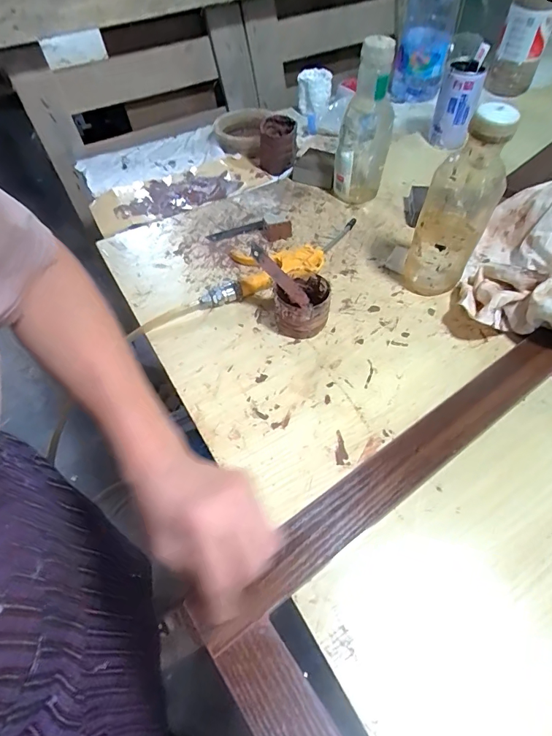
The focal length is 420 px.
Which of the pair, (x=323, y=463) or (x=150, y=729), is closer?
(x=323, y=463)

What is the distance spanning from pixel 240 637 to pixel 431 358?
1.105ft

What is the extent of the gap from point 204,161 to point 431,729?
84.3cm

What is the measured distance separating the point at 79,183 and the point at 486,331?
1015mm

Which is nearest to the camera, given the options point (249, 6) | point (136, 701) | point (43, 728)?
point (43, 728)

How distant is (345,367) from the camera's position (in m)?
0.47

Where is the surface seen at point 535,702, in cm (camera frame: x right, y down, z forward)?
(18.3, 23.6, 29.8)

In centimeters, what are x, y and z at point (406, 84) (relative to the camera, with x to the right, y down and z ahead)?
(26.3, -57.2, 85.5)

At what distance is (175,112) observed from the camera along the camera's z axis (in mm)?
1198

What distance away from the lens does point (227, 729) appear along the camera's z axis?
95.8 cm

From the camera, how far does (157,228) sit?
0.64 m

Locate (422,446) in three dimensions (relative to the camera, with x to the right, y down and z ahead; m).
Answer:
(0.139, 0.074, 0.401)

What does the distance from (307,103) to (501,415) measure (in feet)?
2.50

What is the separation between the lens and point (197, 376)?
470 millimetres

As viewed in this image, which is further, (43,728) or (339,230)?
(339,230)

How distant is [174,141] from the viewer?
2.736 feet

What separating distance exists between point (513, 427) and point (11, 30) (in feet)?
3.50

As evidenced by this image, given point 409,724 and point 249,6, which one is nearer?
point 409,724

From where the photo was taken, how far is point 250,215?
0.65 m

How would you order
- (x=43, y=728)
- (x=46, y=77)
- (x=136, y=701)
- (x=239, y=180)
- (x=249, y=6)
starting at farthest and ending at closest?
(x=249, y=6) > (x=46, y=77) > (x=239, y=180) > (x=136, y=701) > (x=43, y=728)

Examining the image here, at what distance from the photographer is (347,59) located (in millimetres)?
1014

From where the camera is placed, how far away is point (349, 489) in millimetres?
375

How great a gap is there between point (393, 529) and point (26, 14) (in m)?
1.04
